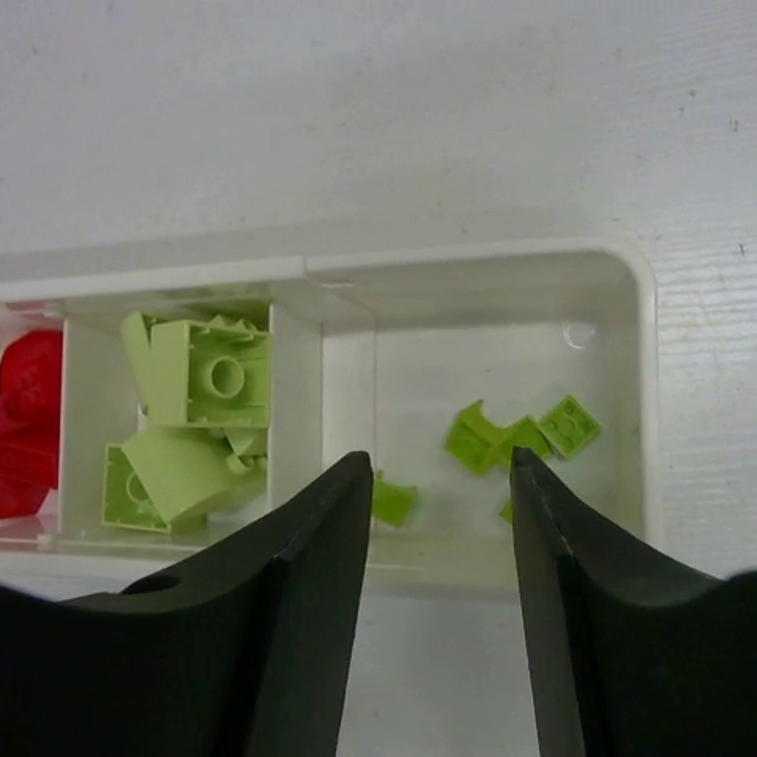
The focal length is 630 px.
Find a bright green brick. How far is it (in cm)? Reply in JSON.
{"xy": [570, 426], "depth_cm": 21.4}
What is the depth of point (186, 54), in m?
0.272
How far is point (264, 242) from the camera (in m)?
0.257
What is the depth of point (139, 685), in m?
0.049
